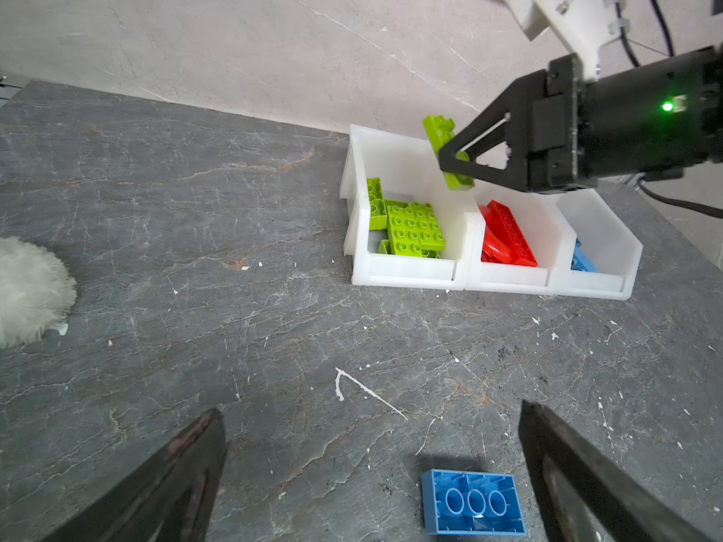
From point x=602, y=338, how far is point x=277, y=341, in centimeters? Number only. 37.5
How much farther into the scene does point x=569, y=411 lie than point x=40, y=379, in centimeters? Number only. 7.3
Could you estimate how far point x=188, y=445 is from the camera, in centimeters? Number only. 8.1
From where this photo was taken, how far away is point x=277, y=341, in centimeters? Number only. 26.4
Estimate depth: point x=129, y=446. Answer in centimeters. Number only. 20.3
